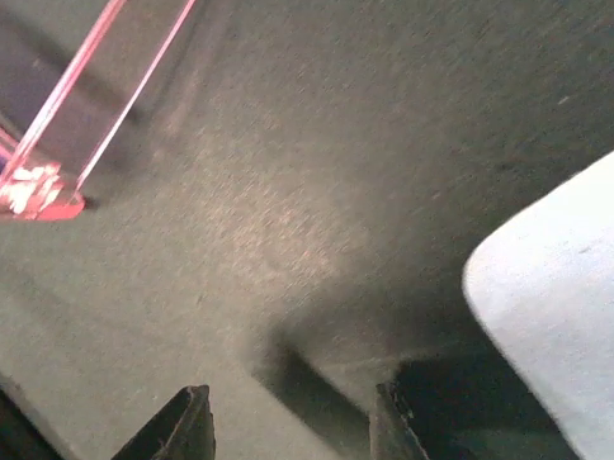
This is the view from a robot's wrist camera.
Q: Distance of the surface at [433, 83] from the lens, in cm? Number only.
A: 8.2
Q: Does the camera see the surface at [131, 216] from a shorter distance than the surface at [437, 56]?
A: No
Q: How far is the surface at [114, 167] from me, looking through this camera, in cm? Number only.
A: 11.2
